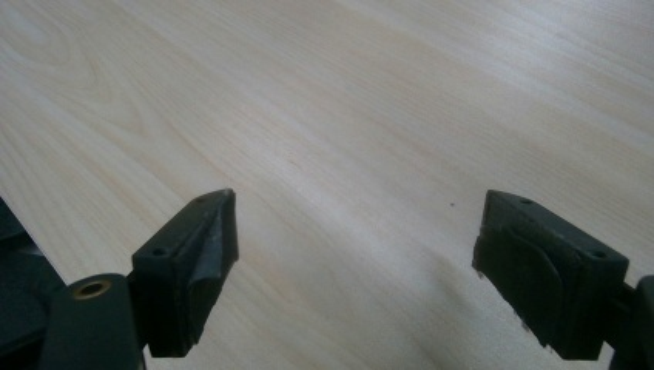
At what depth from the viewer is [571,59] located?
0.16m

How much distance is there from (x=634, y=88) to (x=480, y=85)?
68 millimetres

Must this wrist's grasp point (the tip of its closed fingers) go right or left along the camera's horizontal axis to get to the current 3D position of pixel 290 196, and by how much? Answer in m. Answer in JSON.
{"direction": "left", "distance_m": 0.024}

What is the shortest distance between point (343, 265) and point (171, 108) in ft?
0.38

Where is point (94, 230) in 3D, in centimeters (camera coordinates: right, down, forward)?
(-9.7, 1.9, 13.9)

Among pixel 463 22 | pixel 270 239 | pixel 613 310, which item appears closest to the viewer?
pixel 613 310

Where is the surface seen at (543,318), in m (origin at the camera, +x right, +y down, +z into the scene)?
(0.047, 0.029, 0.073)

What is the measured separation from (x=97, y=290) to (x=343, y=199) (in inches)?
3.59

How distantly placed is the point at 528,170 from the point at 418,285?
6.8cm

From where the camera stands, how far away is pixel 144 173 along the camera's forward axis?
0.15 meters

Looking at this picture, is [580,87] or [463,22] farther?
[463,22]

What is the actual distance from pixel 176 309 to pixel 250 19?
0.17m

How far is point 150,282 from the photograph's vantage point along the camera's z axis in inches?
2.51

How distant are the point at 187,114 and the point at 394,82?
102 millimetres

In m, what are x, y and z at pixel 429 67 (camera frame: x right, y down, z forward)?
(0.051, -0.059, 0.167)

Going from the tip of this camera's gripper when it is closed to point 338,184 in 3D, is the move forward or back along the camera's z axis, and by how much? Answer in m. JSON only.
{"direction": "forward", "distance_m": 0.029}

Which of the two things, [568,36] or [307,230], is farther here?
[568,36]

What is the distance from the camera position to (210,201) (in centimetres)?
8.7

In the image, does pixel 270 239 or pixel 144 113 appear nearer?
pixel 270 239

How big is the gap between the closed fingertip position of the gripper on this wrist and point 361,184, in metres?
0.03

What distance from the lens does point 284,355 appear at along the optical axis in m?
0.11

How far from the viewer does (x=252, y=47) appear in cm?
18.1

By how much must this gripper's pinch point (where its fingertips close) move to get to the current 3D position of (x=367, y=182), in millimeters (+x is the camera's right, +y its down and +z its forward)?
(9, -7, 28)

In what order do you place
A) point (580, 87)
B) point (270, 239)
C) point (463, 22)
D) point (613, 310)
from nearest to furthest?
point (613, 310) < point (270, 239) < point (580, 87) < point (463, 22)

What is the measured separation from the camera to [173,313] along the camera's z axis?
0.07m

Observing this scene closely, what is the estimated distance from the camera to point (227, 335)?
11.8 cm

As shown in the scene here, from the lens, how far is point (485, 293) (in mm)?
118
